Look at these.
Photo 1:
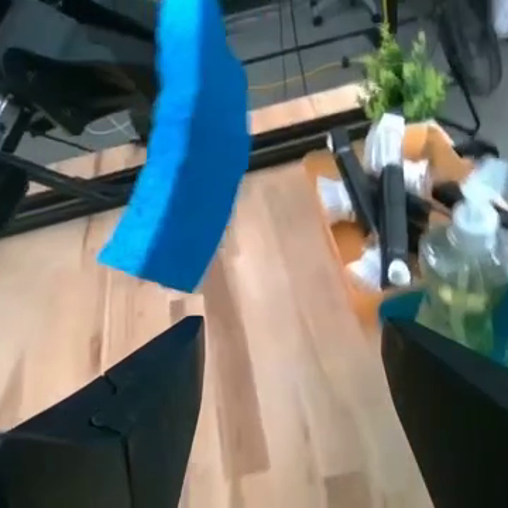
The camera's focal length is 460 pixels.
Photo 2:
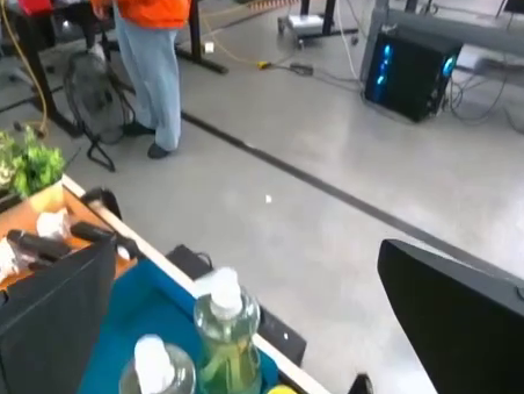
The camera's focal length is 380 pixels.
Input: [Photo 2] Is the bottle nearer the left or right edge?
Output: left
